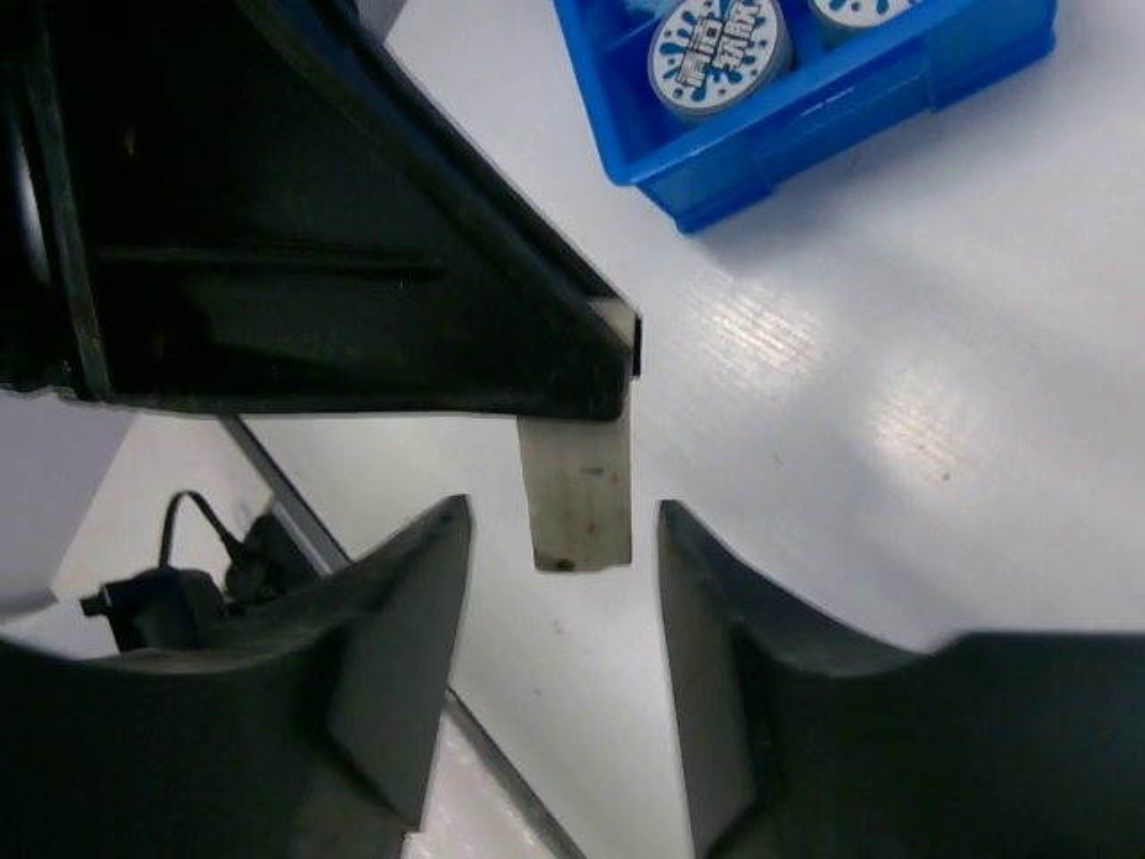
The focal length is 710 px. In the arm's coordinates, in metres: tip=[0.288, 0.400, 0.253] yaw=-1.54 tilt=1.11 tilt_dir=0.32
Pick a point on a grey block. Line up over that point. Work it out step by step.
Grey block: pixel (576, 480)
Where the gripper would land: (560, 514)
Gap right in the picture ≈ 0.011 m
Gap up in the picture ≈ 0.006 m
Picture right, in the arm's axes = (cos(yaw), sin(yaw)) = (cos(-1.54), sin(-1.54)) = (0.031, -1.000)
Picture up, in the arm's axes = (-sin(yaw), cos(yaw)) = (1.000, 0.031)
Move = gap right × picture right + gap up × picture up = 0.011 × (0.031, -1.000) + 0.006 × (1.000, 0.031) = (0.006, -0.011) m
Goal = tip + move = (0.288, 0.400) + (0.006, -0.011) = (0.294, 0.389) m
Length of the move = √(0.006² + (-0.011)²) = 0.013 m
Lined up before the move (within 0.02 m)? 0.013 < 0.02, so yes
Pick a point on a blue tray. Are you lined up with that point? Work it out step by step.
Blue tray: pixel (841, 108)
Where the gripper would land: (560, 514)
Gap right in the picture ≈ 0.036 m
Gap up in the picture ≈ 0.178 m
Picture right, in the arm's axes = (cos(yaw), sin(yaw)) = (cos(-1.54), sin(-1.54)) = (0.031, -1.000)
Picture up, in the arm's axes = (-sin(yaw), cos(yaw)) = (1.000, 0.031)
Move = gap right × picture right + gap up × picture up = 0.036 × (0.031, -1.000) + 0.178 × (1.000, 0.031) = (0.179, -0.030) m
Goal = tip + move = (0.288, 0.400) + (0.179, -0.030) = (0.467, 0.370) m
Length of the move = √(0.179² + (-0.030)²) = 0.181 m
Lined up (within 0.02 m)? 0.181 ≥ 0.02, so no
